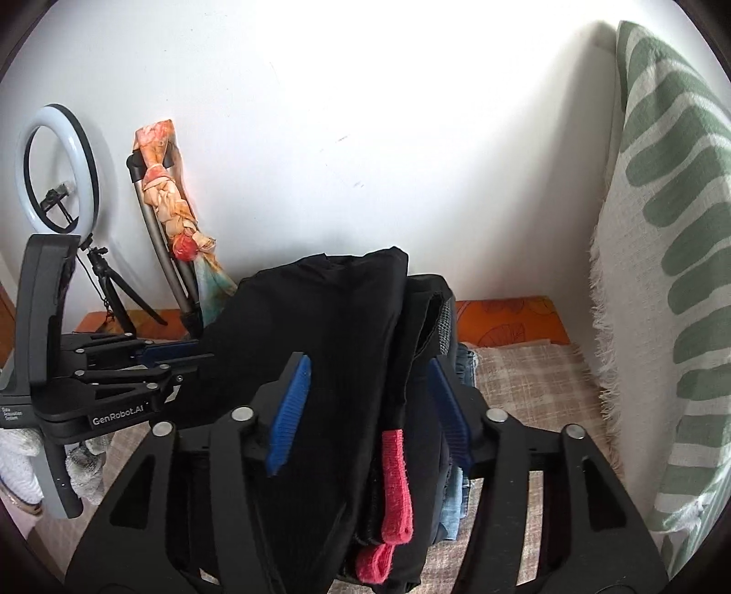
The red cloth at (393, 479) is it farther from camera than the spot at pixel (521, 380)? (Y/N) Answer: N
Camera-to-spot at pixel (182, 258) range? Round it. Answer: Its depth is about 0.29 meters.
Of the two, the spot at pixel (450, 525) and the spot at pixel (158, 150), which one is farther back? Answer: The spot at pixel (158, 150) is farther.
Relative to the camera, is the spot at pixel (565, 153) nearer than the spot at pixel (199, 220)? (Y/N) Answer: Y
Please tell me the depth of the spot at pixel (316, 431) as seen from the camera. Round it. Answer: About 0.14 meters from the camera.
